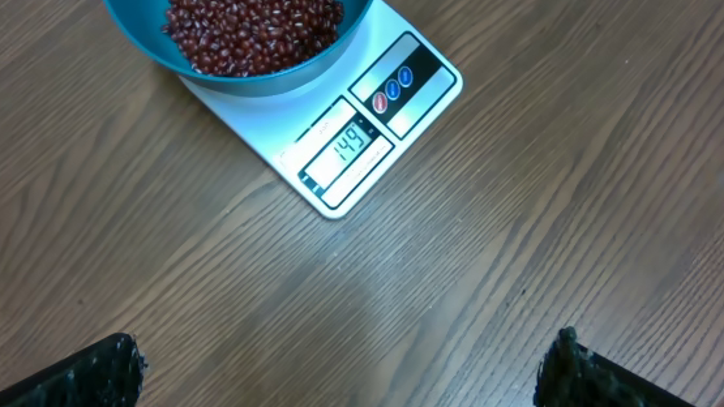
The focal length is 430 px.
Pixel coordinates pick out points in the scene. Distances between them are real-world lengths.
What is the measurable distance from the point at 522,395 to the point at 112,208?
33.6cm

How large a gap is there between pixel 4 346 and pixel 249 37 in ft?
0.929

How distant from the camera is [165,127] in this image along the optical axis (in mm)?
327

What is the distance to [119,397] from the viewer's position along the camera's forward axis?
0.085 metres

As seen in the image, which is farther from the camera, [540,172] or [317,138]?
[540,172]

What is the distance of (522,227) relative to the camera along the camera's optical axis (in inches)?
12.98

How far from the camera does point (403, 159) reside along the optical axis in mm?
333

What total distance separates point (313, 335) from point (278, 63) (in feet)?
0.635

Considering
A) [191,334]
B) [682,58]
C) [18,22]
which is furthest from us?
[682,58]

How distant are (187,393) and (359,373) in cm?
12.4

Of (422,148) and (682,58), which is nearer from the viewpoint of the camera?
(422,148)

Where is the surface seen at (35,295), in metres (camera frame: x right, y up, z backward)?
(-0.241, -0.068, -0.301)

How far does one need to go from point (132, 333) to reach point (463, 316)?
9.59 inches

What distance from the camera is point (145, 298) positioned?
30.5cm

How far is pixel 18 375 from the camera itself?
291mm

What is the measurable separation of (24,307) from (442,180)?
327 millimetres

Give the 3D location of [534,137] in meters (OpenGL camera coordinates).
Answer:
(0.137, 0.052, -0.342)

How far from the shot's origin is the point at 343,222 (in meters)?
0.322

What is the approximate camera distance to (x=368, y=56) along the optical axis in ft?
1.053

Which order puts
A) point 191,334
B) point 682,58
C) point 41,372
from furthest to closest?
point 682,58 → point 191,334 → point 41,372

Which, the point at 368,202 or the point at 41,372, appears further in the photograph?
the point at 368,202

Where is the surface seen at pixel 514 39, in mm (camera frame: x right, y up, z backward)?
(126, 135, -355)

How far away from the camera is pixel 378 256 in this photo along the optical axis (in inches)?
12.58
